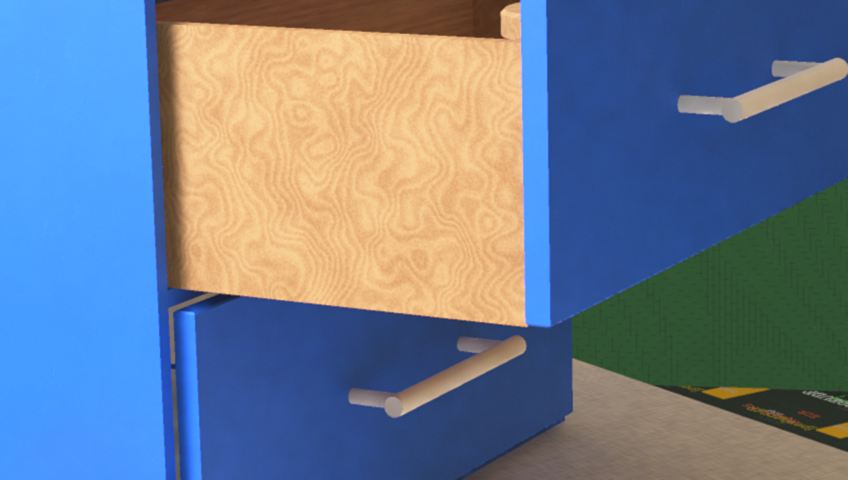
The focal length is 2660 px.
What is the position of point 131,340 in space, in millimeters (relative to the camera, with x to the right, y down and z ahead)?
(-136, 47, 1237)

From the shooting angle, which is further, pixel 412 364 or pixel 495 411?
pixel 495 411

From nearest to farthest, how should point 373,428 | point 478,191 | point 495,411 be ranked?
point 478,191
point 373,428
point 495,411

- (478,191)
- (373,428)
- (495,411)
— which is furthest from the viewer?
(495,411)

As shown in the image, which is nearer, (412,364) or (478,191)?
(478,191)

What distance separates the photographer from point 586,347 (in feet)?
15.130

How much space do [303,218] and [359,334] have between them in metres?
0.184

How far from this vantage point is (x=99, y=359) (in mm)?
1249

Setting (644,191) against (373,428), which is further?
(373,428)

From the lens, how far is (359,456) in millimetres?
1379

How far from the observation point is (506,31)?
52.08 inches

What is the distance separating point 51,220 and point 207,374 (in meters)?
0.103

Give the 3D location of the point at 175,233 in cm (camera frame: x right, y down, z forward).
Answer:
(-11.5, -0.3, 123.1)

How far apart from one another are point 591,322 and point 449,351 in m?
3.157

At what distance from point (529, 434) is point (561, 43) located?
1.533ft

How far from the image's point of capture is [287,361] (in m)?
1.308

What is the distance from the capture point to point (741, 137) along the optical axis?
4.310 feet

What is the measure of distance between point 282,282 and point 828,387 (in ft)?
11.227

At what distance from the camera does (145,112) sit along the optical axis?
120.8 centimetres

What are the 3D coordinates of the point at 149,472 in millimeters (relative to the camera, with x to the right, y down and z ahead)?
(-129, 109, 1247)

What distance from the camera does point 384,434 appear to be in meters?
1.400

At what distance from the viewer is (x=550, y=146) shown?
112.7 centimetres

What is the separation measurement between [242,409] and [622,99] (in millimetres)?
243
